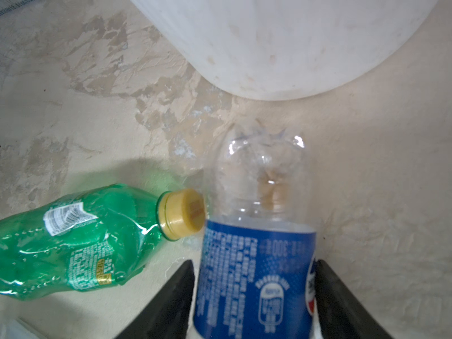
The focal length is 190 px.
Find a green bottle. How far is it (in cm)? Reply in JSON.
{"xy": [80, 244], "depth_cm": 13.6}
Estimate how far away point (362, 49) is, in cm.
10.5
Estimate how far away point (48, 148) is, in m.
0.213
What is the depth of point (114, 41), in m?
0.217
